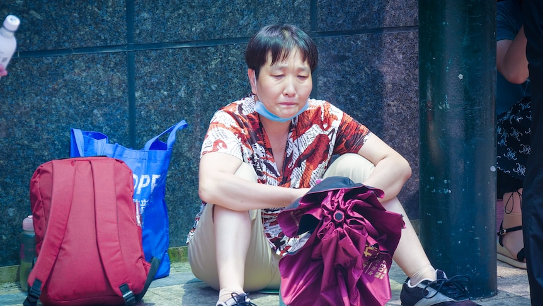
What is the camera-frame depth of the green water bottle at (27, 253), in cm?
639.1
